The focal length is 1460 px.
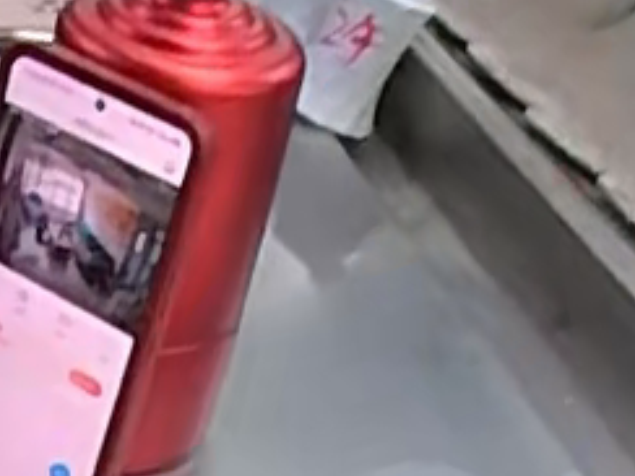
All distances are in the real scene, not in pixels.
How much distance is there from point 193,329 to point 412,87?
1.303 ft

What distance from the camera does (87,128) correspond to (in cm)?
46.5

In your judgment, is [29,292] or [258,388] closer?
[29,292]

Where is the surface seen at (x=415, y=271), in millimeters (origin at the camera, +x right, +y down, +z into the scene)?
(52, 18, 797)

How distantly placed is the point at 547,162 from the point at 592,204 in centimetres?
6.4

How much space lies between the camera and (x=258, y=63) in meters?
0.493

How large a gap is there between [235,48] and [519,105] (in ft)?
1.339

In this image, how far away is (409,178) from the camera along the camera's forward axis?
0.895 m

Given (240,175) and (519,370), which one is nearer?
(240,175)

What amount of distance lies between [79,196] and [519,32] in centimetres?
52.6

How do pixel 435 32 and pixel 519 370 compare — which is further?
pixel 435 32

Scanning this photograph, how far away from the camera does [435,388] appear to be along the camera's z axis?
2.295ft

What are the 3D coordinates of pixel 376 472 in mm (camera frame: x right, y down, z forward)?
(24, 97, 611)

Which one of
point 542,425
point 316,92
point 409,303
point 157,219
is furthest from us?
point 316,92

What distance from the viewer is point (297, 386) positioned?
716mm

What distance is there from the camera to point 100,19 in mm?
496

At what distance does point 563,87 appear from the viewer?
0.903 meters

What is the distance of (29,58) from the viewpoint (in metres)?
0.462

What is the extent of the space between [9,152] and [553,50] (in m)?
0.534

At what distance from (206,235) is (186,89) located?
51 millimetres

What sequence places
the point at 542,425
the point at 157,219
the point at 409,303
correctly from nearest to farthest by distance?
the point at 157,219 → the point at 542,425 → the point at 409,303

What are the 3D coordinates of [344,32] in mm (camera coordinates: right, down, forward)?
(15, -117, 844)

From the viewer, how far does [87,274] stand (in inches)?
18.67
